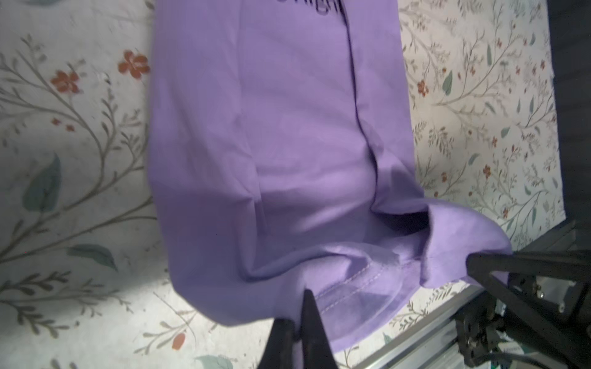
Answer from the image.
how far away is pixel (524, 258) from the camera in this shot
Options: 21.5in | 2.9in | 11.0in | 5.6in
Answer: 5.6in
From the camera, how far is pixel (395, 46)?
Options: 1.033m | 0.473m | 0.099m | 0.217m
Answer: 0.217m
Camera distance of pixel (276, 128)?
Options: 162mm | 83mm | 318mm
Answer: 162mm
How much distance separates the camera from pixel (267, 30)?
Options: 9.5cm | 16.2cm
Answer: 16.2cm
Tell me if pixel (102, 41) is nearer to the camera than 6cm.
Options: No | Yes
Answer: No
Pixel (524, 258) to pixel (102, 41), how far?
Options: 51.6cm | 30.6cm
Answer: 30.6cm
